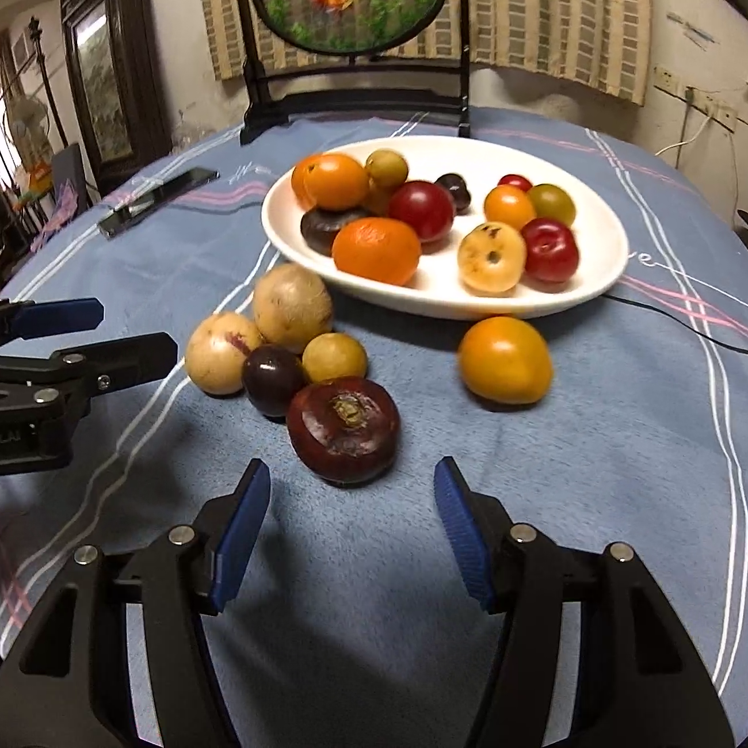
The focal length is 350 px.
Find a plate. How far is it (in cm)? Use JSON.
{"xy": [460, 152], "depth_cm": 28.2}
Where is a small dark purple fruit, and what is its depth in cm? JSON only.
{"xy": [274, 375], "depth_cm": 13.6}
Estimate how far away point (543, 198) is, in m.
0.195
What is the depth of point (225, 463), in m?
0.141
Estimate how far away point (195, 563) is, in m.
0.068
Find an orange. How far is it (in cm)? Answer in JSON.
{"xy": [380, 250], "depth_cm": 15.8}
